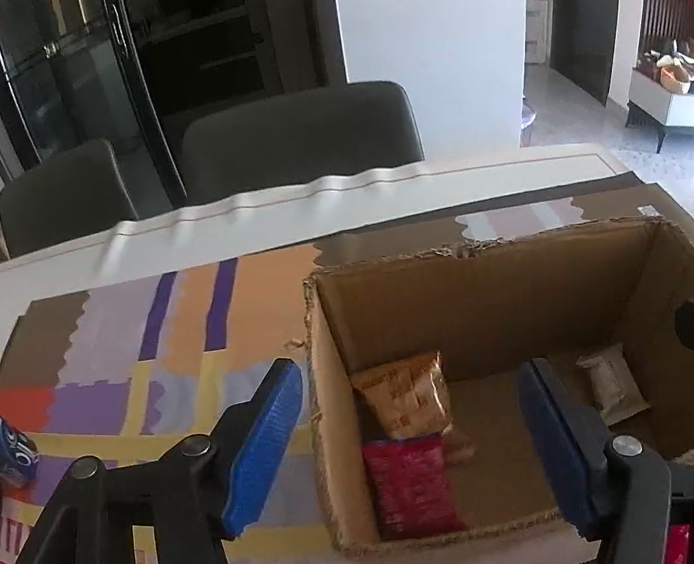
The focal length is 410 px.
line length the open cardboard box at (x=649, y=267) to the patterned mat at (x=148, y=341) = 47.8 centimeters
the open cardboard box at (x=649, y=267) depth = 22.8 centimeters
measured depth of the patterned mat at (x=148, y=341) = 42.1 centimeters
3D distance between the orange snack bag at (x=405, y=394) and the red packet at (x=412, y=488) = 6.4 centimeters
